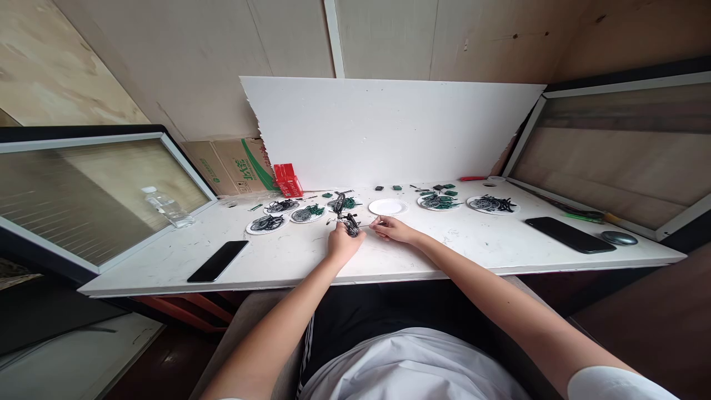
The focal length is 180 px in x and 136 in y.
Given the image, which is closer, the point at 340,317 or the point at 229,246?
the point at 340,317

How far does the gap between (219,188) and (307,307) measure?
3.097 ft

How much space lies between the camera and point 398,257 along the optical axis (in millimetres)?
440

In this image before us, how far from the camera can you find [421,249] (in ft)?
1.35

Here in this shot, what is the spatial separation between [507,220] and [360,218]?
1.505ft

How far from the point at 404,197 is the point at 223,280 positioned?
0.68 metres

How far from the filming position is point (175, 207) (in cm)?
67.1

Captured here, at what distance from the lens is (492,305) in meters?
0.30

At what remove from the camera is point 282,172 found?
0.80 meters

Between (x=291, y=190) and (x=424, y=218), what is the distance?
0.61m

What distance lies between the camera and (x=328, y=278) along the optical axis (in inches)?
14.78

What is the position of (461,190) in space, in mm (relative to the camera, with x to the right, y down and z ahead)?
(470, -58, 763)

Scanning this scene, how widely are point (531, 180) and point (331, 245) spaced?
94.9 centimetres

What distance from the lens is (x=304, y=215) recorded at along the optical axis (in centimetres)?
67.7

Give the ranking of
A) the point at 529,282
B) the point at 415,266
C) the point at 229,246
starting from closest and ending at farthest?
1. the point at 415,266
2. the point at 229,246
3. the point at 529,282

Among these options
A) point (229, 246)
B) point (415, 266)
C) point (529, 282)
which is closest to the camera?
point (415, 266)

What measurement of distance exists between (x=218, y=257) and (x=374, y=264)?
17.98 inches

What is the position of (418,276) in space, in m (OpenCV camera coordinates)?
(0.148, 0.233, 0.406)

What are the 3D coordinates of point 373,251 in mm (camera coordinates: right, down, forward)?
(52, 179, 462)

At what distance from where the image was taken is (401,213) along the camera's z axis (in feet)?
2.07

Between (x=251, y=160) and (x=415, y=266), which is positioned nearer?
(x=415, y=266)

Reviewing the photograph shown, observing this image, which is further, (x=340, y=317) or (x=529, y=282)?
(x=529, y=282)

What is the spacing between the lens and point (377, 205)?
698 millimetres
